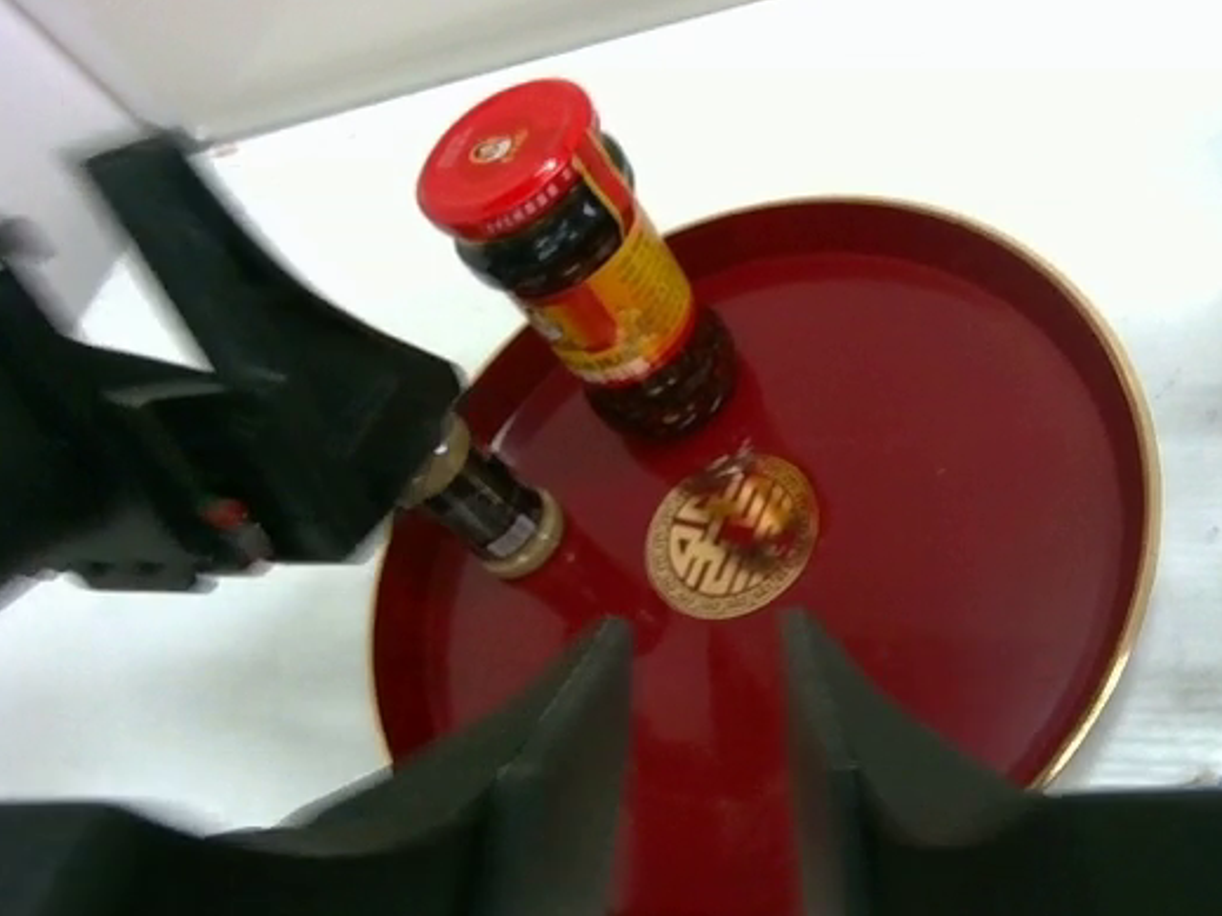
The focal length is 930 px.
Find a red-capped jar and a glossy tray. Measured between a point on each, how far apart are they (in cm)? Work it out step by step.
Red-capped jar: pixel (526, 177), depth ≈ 28.2 cm
Glossy tray: pixel (954, 401), depth ≈ 34.8 cm
Difference across the image ≈ 15.8 cm
Depth difference = 34.8 - 28.2 = 6.6 cm
Total distance = √(difference across the image² + depth difference²) = √(15.8² + 6.6²) = 17.1 cm
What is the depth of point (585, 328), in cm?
33.0
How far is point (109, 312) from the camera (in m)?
0.65
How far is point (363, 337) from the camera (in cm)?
24.3
